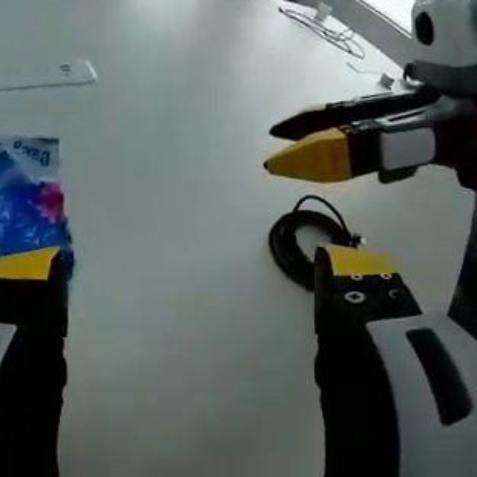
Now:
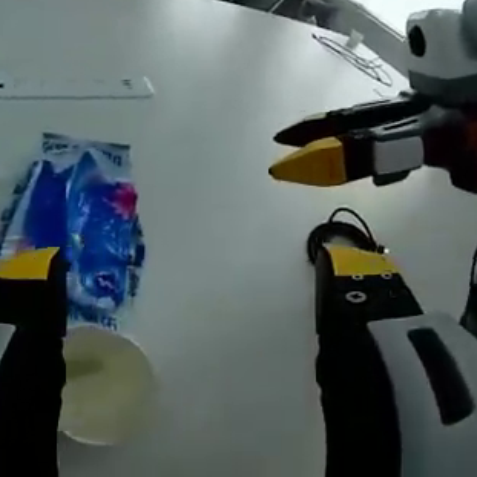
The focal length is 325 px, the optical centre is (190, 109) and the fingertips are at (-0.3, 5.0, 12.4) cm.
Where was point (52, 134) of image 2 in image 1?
out of view
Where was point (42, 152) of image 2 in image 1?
out of view
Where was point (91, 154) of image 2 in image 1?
[8, 153]
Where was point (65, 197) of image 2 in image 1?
out of view
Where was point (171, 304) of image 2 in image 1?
[110, 310]
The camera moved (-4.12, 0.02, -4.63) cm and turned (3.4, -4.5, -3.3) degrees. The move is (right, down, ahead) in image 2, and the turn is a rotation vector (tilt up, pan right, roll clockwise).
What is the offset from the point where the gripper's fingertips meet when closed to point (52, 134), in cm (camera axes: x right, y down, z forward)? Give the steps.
Same point in image 1: out of view, so can't triangulate
Estimated depth ≈ 33.6 cm
Right of the camera ≈ -15.2 cm
Down from the camera ≈ 2.7 cm
Offset = (right, down, depth) − fingertips = (-15.2, 2.7, 33.6) − (-0.3, 5.0, 12.4) = (-14.9, -2.3, 21.2) cm
Between the fingers? no
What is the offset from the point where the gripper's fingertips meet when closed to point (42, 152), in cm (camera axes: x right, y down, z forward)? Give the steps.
Same point in image 1: out of view, so can't triangulate
Estimated depth ≈ 31.7 cm
Right of the camera ≈ -15.7 cm
Down from the camera ≈ 4.5 cm
Offset = (right, down, depth) − fingertips = (-15.7, 4.5, 31.7) − (-0.3, 5.0, 12.4) = (-15.4, -0.5, 19.3) cm
Between the fingers? no
